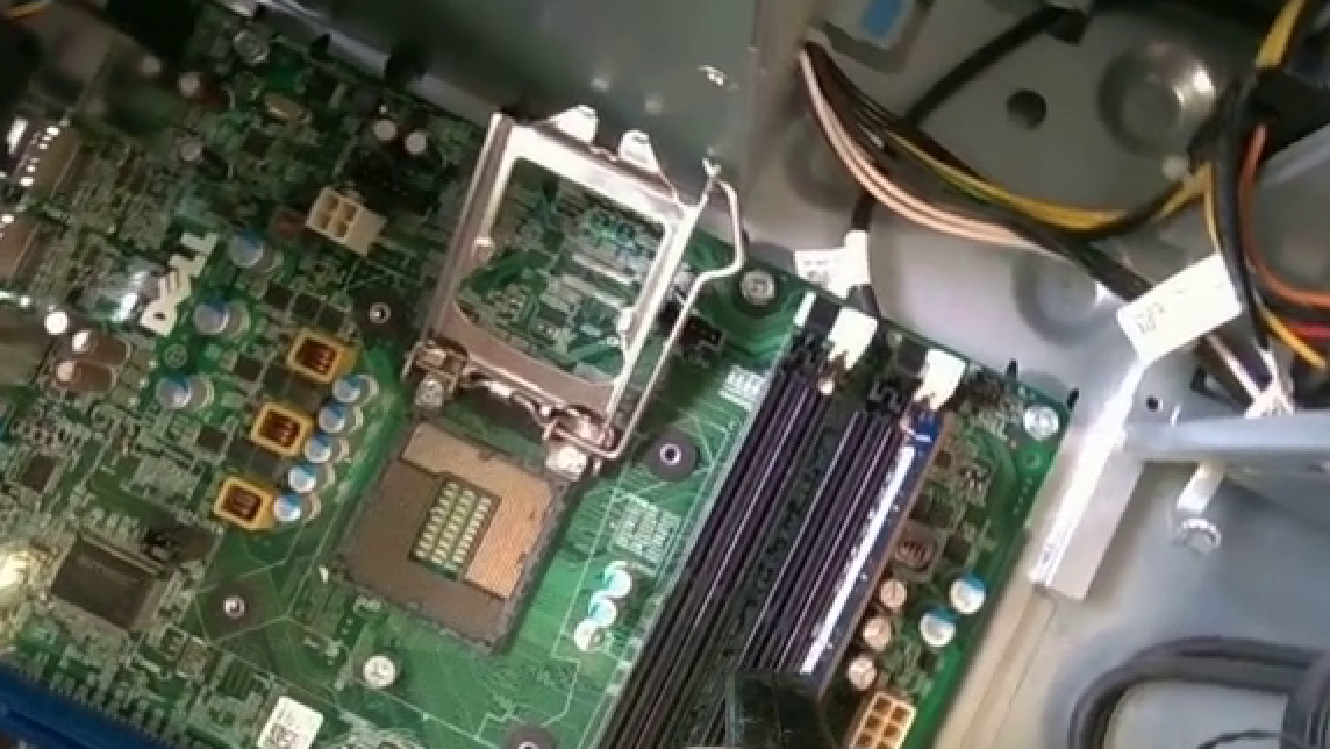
(1) When swapping the empty square processor socket and the ram, which object travels toward the right of the frame: the empty square processor socket or the ram?
A. the ram B. the empty square processor socket
Solution: B
(2) If the ram and the empty square processor socket got mixed up and traded places, where would the empty square processor socket sit relative to the ram afterward, right or left?
A. right B. left
Solution: A
